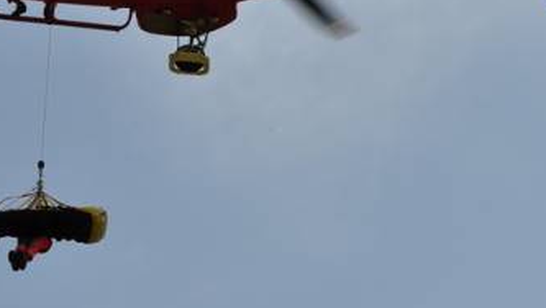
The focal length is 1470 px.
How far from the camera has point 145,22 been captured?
24505 millimetres

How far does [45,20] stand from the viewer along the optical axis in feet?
78.5

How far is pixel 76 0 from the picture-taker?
23.9 m

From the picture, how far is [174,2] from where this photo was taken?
23.9m
